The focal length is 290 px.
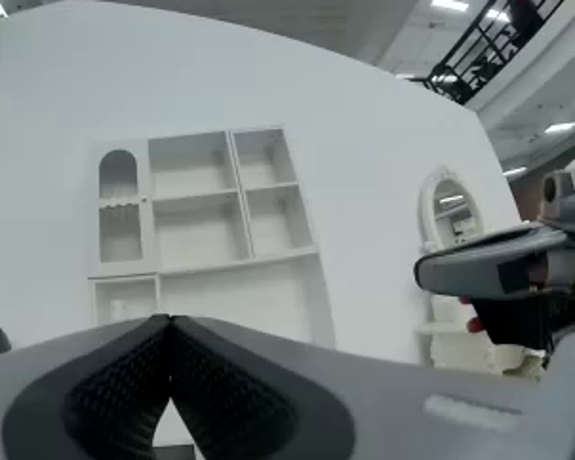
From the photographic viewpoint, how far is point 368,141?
1810mm

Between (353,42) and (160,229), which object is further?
(353,42)

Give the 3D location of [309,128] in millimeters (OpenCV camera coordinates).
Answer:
(151, -591, 1697)

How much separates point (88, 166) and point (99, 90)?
0.684 meters

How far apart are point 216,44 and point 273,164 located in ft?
3.177

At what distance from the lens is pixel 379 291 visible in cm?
159.6

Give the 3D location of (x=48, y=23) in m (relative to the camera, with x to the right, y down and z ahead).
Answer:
(-1.682, -1.595, 1.293)

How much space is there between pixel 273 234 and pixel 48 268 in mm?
1141

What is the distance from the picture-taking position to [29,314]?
98.3cm

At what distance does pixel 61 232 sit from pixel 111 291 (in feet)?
1.306

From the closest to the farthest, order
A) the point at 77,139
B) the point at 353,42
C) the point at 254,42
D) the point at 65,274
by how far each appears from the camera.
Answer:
the point at 65,274 → the point at 77,139 → the point at 254,42 → the point at 353,42

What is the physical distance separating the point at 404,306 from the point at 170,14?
244.1cm

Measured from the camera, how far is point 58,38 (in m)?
1.295

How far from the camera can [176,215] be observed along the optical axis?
134.4 cm

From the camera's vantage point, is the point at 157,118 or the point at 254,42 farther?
the point at 254,42

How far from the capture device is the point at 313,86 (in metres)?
1.801

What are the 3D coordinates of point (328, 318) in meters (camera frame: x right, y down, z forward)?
(0.183, 0.374, 1.287)

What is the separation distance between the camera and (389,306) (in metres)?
1.599

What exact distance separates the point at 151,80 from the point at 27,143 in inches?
33.87

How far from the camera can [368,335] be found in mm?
1528

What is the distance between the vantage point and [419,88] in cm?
212.6

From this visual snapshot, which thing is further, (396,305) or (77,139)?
(396,305)

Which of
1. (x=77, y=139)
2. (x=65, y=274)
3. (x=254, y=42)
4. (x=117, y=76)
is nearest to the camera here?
(x=65, y=274)
